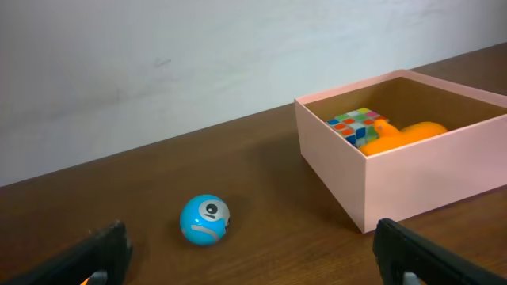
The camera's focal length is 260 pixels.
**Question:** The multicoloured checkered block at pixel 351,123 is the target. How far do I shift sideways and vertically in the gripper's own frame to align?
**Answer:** right by 144 mm and down by 69 mm

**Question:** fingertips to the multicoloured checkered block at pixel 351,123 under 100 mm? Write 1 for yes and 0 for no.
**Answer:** 0

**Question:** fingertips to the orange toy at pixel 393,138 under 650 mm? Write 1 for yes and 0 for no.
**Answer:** 1

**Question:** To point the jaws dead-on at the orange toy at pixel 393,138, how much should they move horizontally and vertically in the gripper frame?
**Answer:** right by 168 mm and down by 59 mm

